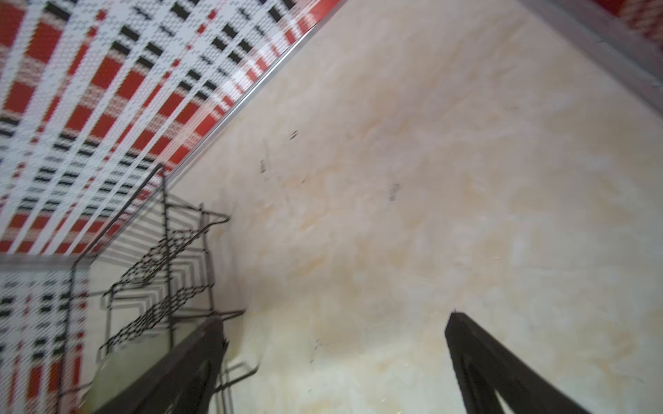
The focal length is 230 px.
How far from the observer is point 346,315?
0.881 feet

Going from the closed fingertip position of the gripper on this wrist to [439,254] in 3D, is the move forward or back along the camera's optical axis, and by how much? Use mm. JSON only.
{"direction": "forward", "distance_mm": 138}

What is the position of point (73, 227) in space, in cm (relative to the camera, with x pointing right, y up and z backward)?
(-73.7, -6.7, -65.0)

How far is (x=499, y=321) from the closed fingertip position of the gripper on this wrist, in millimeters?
181

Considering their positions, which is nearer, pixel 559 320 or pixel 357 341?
pixel 559 320

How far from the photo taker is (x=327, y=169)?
325 millimetres

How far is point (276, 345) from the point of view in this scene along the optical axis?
0.31 meters

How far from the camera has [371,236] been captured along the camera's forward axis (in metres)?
0.27

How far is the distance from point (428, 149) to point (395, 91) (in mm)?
89

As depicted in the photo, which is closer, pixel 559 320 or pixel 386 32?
pixel 559 320

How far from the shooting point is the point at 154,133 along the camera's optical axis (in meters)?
0.52

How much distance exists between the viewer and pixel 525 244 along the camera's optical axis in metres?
0.20

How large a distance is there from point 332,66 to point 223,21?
0.707 feet

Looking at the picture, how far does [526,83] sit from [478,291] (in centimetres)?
19.1

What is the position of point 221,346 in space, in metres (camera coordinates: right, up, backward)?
(-0.047, -0.055, -0.095)

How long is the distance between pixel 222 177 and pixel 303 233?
231mm

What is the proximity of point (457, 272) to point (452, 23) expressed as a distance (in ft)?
0.88

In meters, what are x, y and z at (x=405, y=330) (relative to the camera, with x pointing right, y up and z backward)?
(0.070, -0.121, -0.234)

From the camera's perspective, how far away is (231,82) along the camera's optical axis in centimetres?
49.0

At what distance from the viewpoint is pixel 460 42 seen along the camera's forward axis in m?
0.27

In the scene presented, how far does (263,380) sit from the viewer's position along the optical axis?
0.31 metres

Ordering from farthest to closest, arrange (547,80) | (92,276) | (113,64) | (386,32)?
(92,276)
(113,64)
(386,32)
(547,80)

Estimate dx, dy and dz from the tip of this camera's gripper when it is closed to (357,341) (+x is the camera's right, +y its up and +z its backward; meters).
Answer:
(0.025, -0.094, -0.162)

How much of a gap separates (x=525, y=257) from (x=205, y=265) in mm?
462

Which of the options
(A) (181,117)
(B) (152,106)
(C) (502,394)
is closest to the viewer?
(C) (502,394)

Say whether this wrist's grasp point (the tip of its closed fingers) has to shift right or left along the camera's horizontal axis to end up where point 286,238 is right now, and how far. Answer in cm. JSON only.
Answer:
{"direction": "left", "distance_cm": 7.0}

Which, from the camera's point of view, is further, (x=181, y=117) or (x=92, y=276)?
(x=92, y=276)
